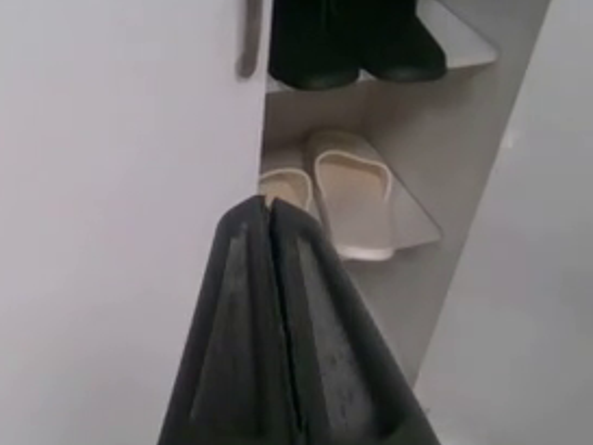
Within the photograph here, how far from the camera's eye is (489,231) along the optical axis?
0.699 meters

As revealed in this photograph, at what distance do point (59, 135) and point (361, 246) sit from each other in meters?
0.358

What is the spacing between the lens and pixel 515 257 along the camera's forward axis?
0.702 meters

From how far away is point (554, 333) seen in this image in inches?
28.98

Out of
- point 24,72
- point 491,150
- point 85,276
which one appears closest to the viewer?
point 24,72

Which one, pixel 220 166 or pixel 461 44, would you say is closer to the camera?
pixel 220 166

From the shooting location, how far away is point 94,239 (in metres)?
0.493

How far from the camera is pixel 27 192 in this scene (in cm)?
44.5

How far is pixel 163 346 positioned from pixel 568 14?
398 millimetres

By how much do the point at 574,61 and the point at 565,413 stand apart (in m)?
0.401

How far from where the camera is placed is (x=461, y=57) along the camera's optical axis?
0.624 metres

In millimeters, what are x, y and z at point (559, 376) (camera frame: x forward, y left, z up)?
(768, -264, -158)

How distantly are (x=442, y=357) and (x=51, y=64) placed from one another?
58.9cm

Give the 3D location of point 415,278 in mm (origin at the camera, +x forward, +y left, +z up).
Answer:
(827, -129, -63)

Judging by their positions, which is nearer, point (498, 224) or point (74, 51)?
point (74, 51)

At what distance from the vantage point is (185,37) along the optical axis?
1.376 feet

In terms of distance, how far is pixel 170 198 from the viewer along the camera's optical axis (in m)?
0.494

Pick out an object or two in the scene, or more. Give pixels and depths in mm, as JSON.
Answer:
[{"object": "beige slippers", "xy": [357, 202], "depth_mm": 768}, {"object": "black slippers", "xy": [357, 22], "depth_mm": 611}]
